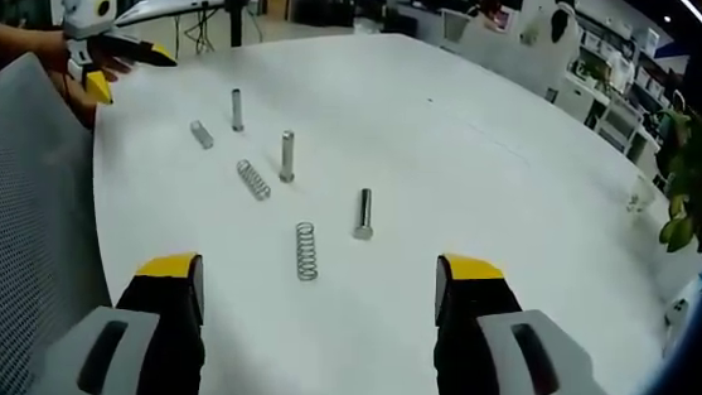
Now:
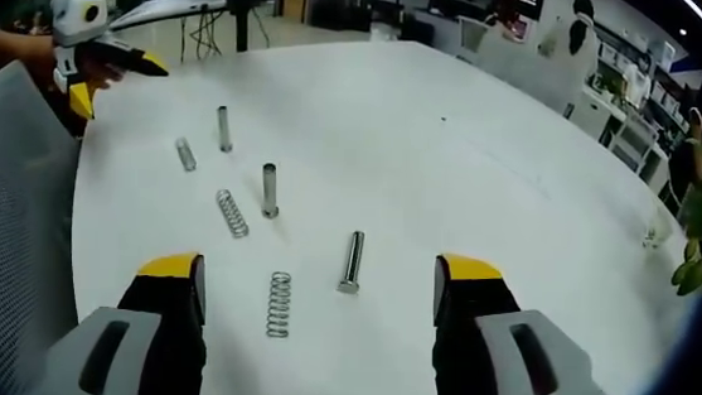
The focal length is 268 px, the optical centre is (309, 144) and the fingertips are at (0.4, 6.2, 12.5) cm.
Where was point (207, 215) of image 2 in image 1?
[227, 186]
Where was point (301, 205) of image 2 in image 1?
[314, 170]
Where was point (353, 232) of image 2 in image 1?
[362, 189]
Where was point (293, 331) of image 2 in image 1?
[319, 272]
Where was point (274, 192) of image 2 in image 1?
[290, 159]
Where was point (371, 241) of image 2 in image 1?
[378, 197]
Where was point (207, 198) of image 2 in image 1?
[227, 171]
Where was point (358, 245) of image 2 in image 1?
[367, 199]
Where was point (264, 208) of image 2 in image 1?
[281, 174]
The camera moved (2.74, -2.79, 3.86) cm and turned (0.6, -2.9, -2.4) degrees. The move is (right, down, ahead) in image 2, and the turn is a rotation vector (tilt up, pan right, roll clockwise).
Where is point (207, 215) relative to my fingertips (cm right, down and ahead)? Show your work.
Match in image 1: (227, 186)
Lens distortion: too large to triangulate
Depth by eye ≈ 24.4 cm
Right of the camera ≈ -10.1 cm
Down from the camera ≈ 7.0 cm
Offset = (right, down, depth) - fingertips = (-10.1, 7.0, 24.4) - (0.4, 6.2, 12.5) = (-10.5, 0.8, 11.9) cm
Is that point where the fingertips would close? no
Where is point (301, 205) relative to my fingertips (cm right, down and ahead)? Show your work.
Match in image 1: (314, 170)
Lens distortion: small
Without the rotation = (314, 170) rotated by (-0.6, 2.9, 2.4) degrees = (326, 173)
Shift in y = 173 - 205 = -32 px
Pixels from centre = 173 - 144 = 29 px
Depth = (focal length × move down - pixels from centre × move ahead) / shift = (268 × (-2.79) - 29 × 3.86) / (-32) = (-747.72 - 111.94) / (-32) = -859.66 / (-32) = 26.9 cm
Right of the camera = (x - centre x) × depth / focal length = (301 - 309) × 26.9 / 268 = -0.8 cm
Down from the camera = (y - centre y) × depth / focal length = (205 - 144) × 26.9 / 268 = 6.1 cm
Offset = (right, down, depth) - fingertips = (-0.8, 6.1, 26.9) - (0.4, 6.2, 12.5) = (-1.2, -0.1, 14.4) cm
Is that point where the fingertips would close? no
